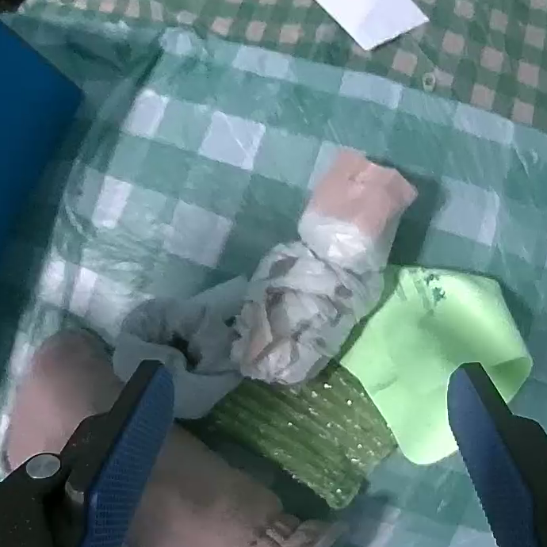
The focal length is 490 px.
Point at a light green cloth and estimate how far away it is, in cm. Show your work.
Location: (441, 344)
Edge pixels: (369, 397), (505, 303)
Size in pixels = sqrt((505 - 369)^2 + (397 - 303)^2) = 165 px
Real size ≈ 7.9 cm
Distance from the camera = focal length * real size / size in pixels = 490 * 7.9 / 165 = 23.5 cm
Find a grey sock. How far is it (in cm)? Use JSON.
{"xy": [179, 335], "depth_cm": 22.3}
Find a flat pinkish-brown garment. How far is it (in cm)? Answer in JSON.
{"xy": [203, 514], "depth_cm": 19.9}
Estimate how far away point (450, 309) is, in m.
0.227
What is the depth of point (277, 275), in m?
0.217
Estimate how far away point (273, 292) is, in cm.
21.2
